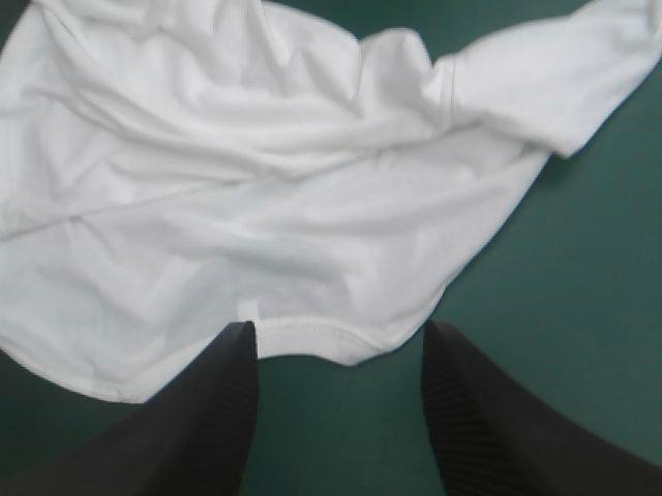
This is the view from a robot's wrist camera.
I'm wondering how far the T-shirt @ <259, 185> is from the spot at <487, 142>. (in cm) 16.9 centimetres
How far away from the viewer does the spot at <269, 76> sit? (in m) 0.414 metres
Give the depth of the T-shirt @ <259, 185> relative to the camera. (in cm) 38.6 centimetres
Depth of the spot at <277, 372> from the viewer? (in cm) 34.3 centimetres
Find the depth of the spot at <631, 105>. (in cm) 35.2 centimetres
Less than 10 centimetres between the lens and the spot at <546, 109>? No
